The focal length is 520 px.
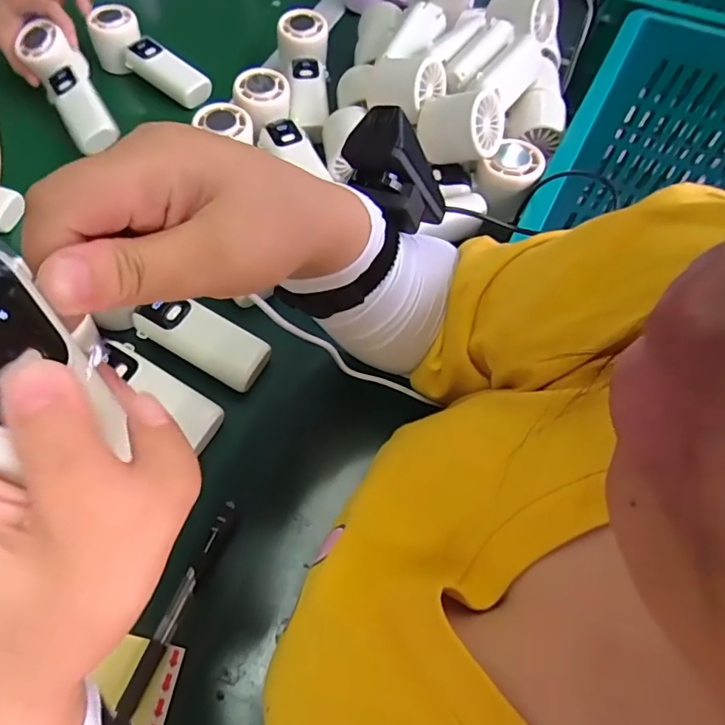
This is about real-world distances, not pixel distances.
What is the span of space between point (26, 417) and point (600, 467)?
0.19 metres

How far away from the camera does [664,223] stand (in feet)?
0.75

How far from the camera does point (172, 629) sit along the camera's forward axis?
0.31 meters

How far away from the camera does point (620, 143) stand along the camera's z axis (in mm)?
727

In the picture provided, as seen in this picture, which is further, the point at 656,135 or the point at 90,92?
the point at 656,135

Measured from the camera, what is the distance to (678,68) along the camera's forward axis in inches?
24.24

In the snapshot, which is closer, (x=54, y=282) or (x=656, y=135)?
(x=54, y=282)

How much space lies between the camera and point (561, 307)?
0.807ft

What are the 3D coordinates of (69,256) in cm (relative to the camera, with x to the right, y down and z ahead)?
(-8.3, -3.0, 13.6)

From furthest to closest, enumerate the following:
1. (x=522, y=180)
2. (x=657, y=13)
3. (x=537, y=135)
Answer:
1. (x=657, y=13)
2. (x=537, y=135)
3. (x=522, y=180)

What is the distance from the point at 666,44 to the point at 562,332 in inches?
21.60

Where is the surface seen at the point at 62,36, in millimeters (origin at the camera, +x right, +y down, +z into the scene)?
(-324, -352, 503)

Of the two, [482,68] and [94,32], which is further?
[94,32]

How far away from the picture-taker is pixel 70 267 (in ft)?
0.45

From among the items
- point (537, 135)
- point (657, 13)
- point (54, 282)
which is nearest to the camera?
point (54, 282)

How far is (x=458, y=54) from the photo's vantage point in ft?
1.56

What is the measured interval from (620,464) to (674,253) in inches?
6.06

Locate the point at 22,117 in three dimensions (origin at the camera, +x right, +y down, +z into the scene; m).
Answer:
(-0.475, -0.343, 0.651)

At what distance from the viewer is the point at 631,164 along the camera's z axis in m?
0.74

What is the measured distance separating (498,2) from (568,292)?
434mm

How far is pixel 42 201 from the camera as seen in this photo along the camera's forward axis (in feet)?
0.44

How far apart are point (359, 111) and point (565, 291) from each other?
1.036ft

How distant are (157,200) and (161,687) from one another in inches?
11.10
